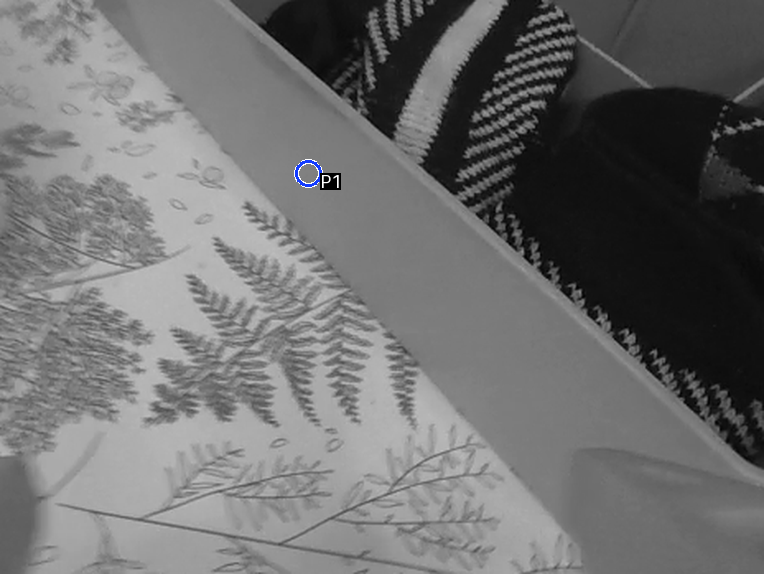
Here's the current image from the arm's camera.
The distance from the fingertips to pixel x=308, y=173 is 12.3cm.
